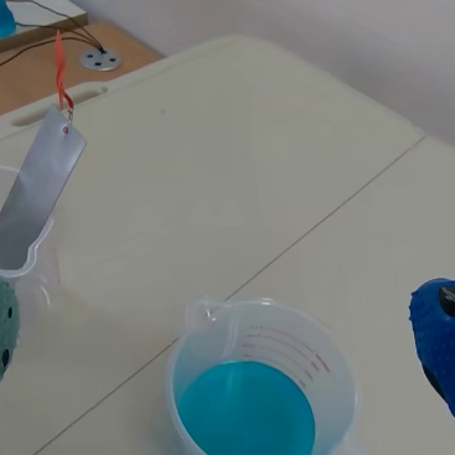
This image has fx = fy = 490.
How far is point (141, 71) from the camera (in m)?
0.505
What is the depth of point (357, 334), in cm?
34.8
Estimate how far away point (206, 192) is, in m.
0.415
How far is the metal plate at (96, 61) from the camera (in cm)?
87.2
